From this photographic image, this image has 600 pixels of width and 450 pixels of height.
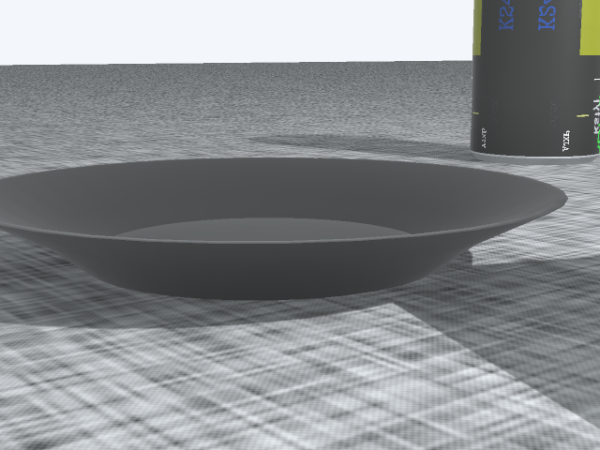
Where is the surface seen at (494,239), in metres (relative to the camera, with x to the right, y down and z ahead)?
(0.065, 0.005, 0.335)

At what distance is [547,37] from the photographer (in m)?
0.54

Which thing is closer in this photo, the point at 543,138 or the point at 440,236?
the point at 440,236

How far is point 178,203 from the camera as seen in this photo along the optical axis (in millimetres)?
355

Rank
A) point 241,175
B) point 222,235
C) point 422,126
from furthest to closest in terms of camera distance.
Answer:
1. point 422,126
2. point 241,175
3. point 222,235

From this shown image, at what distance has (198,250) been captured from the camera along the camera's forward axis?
0.22 m

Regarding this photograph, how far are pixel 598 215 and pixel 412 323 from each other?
17.8cm

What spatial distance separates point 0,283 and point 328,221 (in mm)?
118

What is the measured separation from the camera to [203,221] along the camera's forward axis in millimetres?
347

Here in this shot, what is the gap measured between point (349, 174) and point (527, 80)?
0.683ft

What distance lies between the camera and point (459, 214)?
0.32 metres

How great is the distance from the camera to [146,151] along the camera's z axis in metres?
0.63

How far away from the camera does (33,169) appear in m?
0.54

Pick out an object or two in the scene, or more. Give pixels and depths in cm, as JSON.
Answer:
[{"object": "plate", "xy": [267, 215], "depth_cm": 35.6}]

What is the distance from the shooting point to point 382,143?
67.9cm

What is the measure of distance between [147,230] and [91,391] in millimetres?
148

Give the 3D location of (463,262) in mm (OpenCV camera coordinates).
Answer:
(49, 11, 300)

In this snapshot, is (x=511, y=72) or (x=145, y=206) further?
(x=511, y=72)
